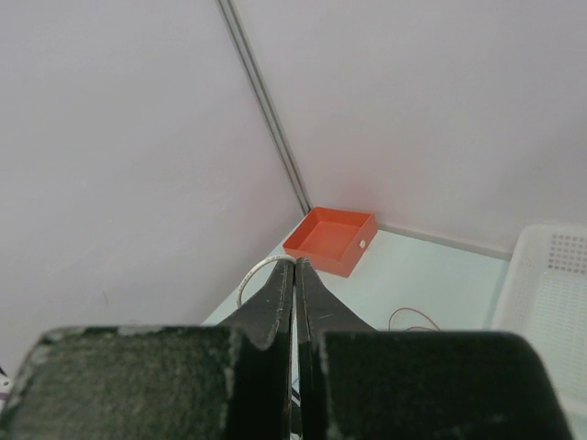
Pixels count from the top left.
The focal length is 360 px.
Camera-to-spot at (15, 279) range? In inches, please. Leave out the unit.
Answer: 26.2
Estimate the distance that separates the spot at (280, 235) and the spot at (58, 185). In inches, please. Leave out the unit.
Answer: 24.7
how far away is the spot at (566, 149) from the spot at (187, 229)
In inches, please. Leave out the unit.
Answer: 31.7
